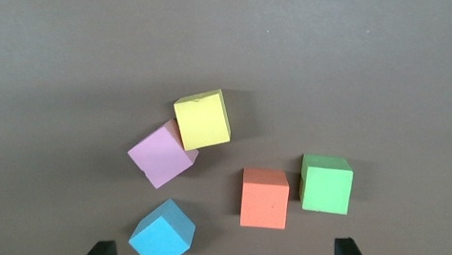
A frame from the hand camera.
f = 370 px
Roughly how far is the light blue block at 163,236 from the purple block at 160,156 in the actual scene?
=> 4.3in
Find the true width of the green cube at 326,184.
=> 2.6in
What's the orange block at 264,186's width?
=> 2.3in
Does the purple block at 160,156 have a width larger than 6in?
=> No
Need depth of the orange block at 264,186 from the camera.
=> 18.8in
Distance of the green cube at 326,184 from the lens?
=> 18.9in
